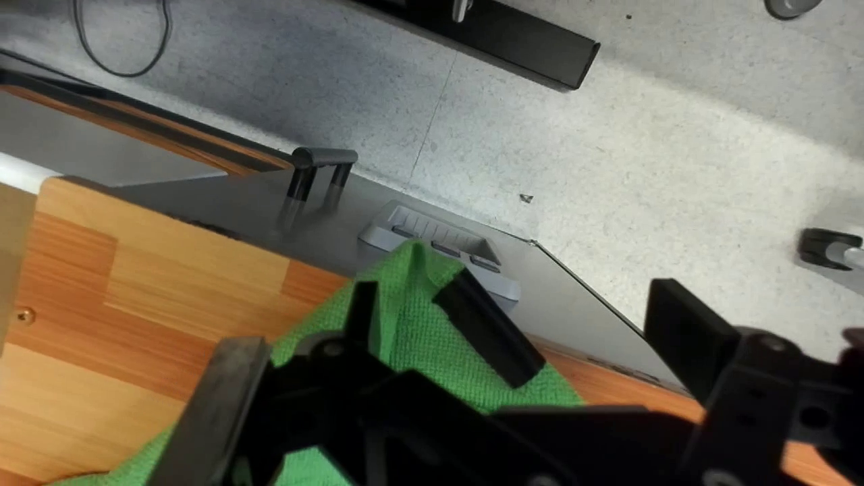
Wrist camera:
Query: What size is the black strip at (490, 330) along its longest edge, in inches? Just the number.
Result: 1.9
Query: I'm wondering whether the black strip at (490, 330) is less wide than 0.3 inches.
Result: no
